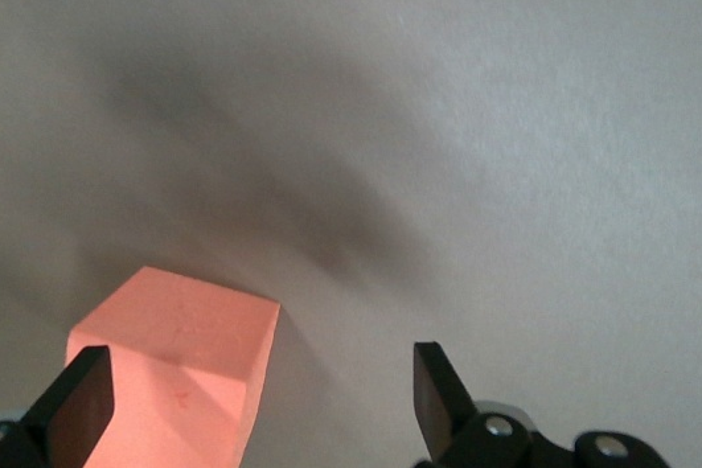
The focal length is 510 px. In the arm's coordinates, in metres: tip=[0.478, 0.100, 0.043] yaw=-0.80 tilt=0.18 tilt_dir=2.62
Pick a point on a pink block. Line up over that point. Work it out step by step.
Pink block: at (187, 340)
Spot straight below the gripper: (291, 287)
Gap right in the image ≈ -0.030 m
Gap up in the image ≈ -0.003 m
Image right, in the arm's axes = (cos(yaw), sin(yaw)) = (cos(-0.80), sin(-0.80)) = (0.697, -0.717)
Image up, in the arm's axes = (-sin(yaw), cos(yaw)) = (0.717, 0.697)
Move = gap right × image right + gap up × image up = -0.030 × (0.697, -0.717) + (-0.003) × (0.717, 0.697) = (-0.023, 0.019) m
Target = tip + move = (0.478, 0.100) + (-0.023, 0.019) = (0.455, 0.119) m
Distance to move = √((-0.023)² + 0.019²) = 0.030 m
Lined up before moving (within 0.02 m)? 0.030 ≥ 0.02, so no
